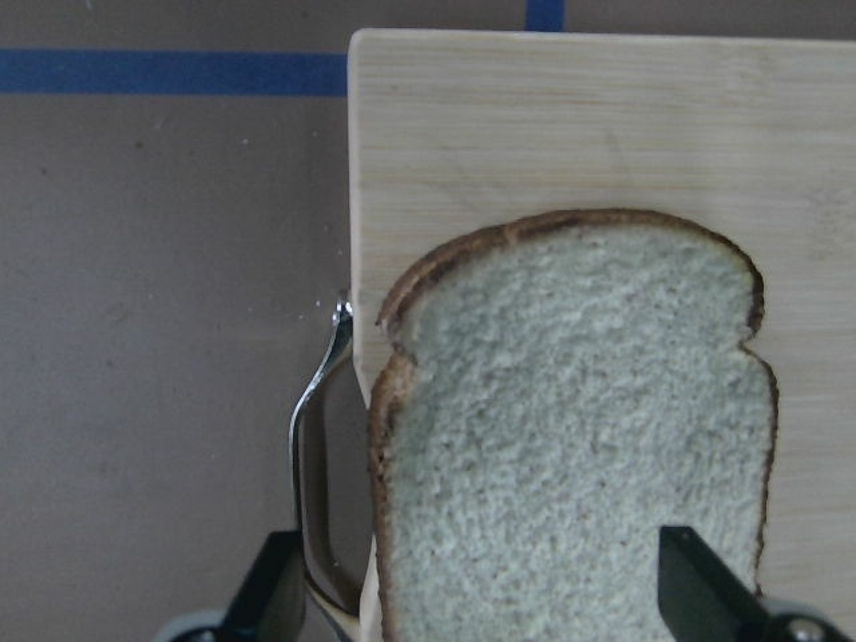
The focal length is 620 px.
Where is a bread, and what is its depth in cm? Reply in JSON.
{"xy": [571, 400], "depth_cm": 15.4}
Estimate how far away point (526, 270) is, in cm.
14.6
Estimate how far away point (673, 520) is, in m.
0.164
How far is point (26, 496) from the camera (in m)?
0.173
